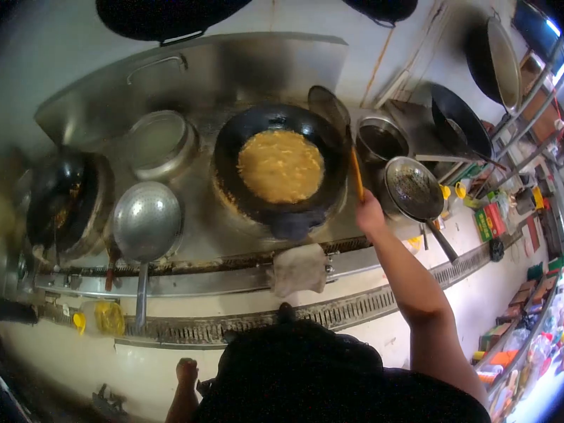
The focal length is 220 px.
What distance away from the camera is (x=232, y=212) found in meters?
0.718

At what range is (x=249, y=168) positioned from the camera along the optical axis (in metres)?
0.738

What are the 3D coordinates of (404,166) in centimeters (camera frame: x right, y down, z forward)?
(49.6, -18.1, 76.3)

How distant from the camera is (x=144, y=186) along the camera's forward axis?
0.704 m

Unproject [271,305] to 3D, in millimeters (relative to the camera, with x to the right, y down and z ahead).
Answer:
(-68, 622, 1345)

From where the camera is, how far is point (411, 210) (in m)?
0.691

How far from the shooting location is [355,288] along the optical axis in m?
1.411

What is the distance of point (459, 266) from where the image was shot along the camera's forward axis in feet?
4.973

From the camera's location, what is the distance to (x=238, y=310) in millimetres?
1284

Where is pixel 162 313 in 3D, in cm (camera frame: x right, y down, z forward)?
(-80.4, 68.7, 117.7)

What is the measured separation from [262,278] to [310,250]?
178mm

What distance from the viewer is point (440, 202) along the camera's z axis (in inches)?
26.91

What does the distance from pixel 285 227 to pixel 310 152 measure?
0.290 meters

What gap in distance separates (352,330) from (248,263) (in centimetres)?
104.4

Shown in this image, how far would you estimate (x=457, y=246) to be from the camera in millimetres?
1594

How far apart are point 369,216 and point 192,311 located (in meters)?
1.272
